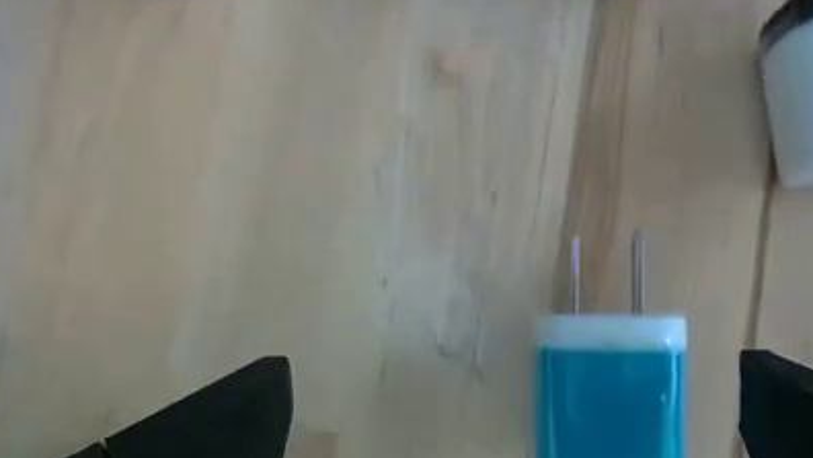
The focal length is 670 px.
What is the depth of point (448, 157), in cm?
16.5
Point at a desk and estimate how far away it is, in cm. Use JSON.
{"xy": [370, 202], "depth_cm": 16.7}
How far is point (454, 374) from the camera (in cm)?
16.2
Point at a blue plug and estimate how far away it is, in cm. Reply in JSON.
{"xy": [612, 411], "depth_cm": 12.9}
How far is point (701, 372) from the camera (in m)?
0.156
